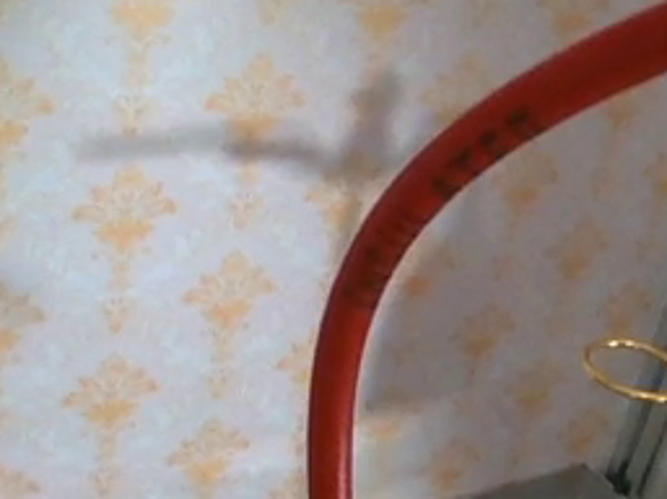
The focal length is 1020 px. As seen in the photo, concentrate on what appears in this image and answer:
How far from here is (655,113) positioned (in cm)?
73.5

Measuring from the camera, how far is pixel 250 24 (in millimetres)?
549

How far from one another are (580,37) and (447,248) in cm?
16.3

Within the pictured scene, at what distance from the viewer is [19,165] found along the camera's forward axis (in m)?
0.523

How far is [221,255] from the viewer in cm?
61.2

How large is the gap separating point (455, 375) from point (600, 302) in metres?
0.139

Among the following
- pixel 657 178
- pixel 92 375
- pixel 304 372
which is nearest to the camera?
pixel 92 375

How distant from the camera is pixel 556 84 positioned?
62mm

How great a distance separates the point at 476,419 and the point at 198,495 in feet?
0.772

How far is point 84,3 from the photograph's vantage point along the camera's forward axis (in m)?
0.500

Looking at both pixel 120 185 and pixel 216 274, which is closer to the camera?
pixel 120 185

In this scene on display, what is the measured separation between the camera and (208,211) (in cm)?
59.3

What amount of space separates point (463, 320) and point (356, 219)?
143 millimetres

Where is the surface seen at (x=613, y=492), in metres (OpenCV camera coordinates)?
(0.242, 0.210, 0.873)

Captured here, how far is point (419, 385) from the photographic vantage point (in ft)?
2.475

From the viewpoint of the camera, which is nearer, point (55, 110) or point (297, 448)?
point (55, 110)

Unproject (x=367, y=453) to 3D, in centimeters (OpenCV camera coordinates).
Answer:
(2.5, 15.3, 76.1)

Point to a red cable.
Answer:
(343,401)
